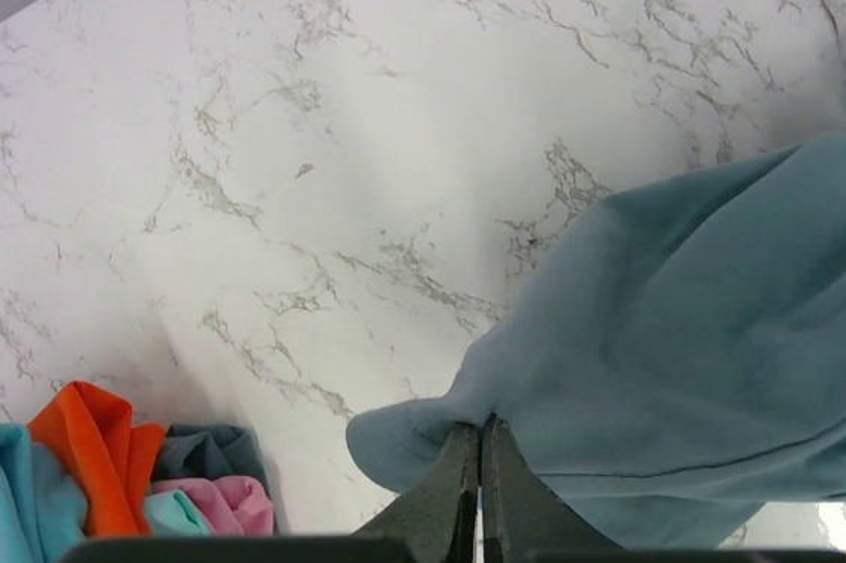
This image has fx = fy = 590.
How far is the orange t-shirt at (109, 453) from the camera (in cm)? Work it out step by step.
Actual size ≈ 7.9 cm
Edge pixels: (70, 383), (143, 512)
Size in the image = √((143 - 70)² + (512 - 383)²) = 148 px
Depth = focal length · actual size / size in the image = 590 · 7.9 / 148 = 31.5 cm
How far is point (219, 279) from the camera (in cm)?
36.9
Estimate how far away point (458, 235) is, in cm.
34.2
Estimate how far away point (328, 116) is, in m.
0.348
